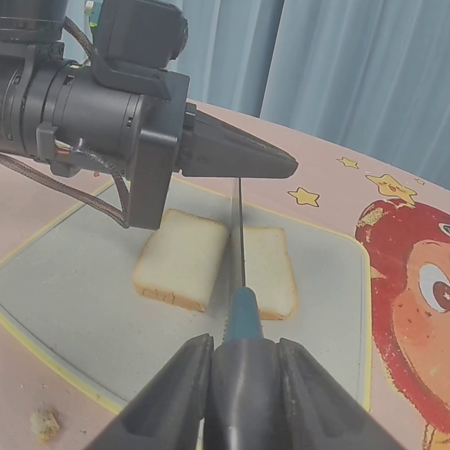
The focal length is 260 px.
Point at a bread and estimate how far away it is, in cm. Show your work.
Position in the image: (178, 265)
Opposite edges: (143, 247), (218, 271)
Size in the image = √((218 − 143)² + (271 − 247)²) = 79 px
True size ≈ 5.5 cm
Depth = focal length × true size ÷ size in the image = 260 × 5.5 ÷ 79 = 18.1 cm
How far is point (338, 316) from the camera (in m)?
0.165
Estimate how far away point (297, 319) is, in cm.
15.9
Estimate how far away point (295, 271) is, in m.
0.192
